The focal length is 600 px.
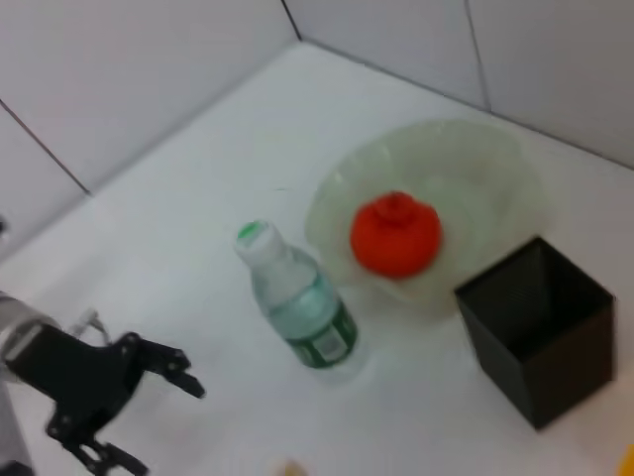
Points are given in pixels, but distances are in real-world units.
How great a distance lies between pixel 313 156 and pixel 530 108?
266 millimetres

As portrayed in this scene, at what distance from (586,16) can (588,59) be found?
40 mm

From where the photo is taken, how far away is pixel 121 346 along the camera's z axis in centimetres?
44.0

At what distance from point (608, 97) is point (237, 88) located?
580mm

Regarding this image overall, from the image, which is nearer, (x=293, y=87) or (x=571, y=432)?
(x=571, y=432)

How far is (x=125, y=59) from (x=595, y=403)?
71.4 cm

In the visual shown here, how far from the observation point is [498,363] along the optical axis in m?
0.413

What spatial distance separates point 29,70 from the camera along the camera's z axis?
2.535 feet

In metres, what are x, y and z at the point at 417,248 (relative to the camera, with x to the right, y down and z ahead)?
(0.085, 0.008, 0.541)

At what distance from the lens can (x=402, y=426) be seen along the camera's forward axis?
0.478 m

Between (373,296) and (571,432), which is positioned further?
(373,296)

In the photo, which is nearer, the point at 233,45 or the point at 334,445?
the point at 334,445

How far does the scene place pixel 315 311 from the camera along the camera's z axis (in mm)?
457

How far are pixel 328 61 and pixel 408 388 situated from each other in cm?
55.3

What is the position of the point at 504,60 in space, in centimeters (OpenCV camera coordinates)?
(17.7, -17.5, 59.3)

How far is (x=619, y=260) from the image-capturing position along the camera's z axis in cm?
50.1

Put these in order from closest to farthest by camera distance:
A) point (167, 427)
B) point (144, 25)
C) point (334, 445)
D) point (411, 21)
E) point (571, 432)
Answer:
point (571, 432)
point (334, 445)
point (167, 427)
point (411, 21)
point (144, 25)

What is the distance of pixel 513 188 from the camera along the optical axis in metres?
0.556

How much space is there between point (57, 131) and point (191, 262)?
29.9cm

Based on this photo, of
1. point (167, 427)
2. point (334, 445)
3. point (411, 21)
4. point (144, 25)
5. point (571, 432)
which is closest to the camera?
point (571, 432)

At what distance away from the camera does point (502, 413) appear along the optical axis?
45.6cm

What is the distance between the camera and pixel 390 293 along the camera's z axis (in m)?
0.565

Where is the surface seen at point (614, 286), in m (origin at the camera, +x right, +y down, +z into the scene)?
(0.235, 0.038, 0.489)
